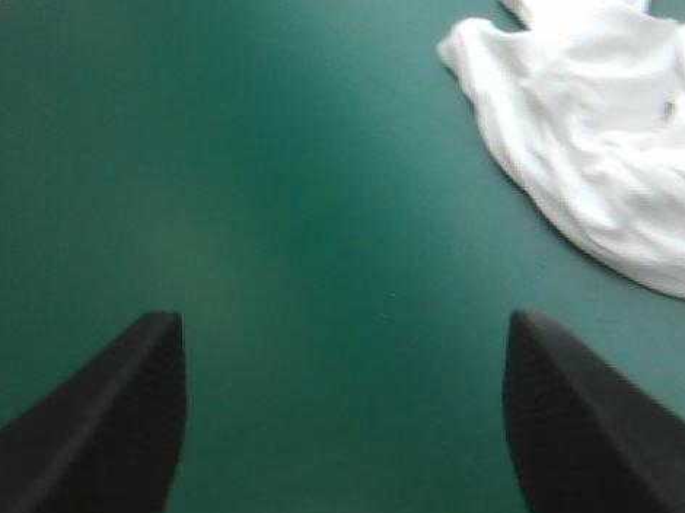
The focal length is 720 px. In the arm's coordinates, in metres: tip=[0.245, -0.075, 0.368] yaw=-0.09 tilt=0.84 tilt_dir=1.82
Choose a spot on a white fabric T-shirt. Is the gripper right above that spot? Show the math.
White fabric T-shirt: pixel (658, 136)
Where the gripper would land: (552, 444)
Offset right in the picture ≈ 0.081 m
Offset up in the picture ≈ 0.160 m
Picture right, in the arm's axes = (cos(yaw), sin(yaw)) = (cos(-0.09), sin(-0.09)) = (0.996, -0.090)
Picture up, in the arm's axes = (-sin(yaw), cos(yaw)) = (0.090, 0.996)
Move = offset right × picture right + offset up × picture up = 0.081 × (0.996, -0.090) + 0.160 × (0.090, 0.996) = (0.095, 0.152) m
Goal = tip + move = (0.245, -0.075) + (0.095, 0.152) = (0.340, 0.077) m
Distance to move = √(0.095² + 0.152²) = 0.179 m
Lined up (within 0.02 m)? 0.179 ≥ 0.02, so no
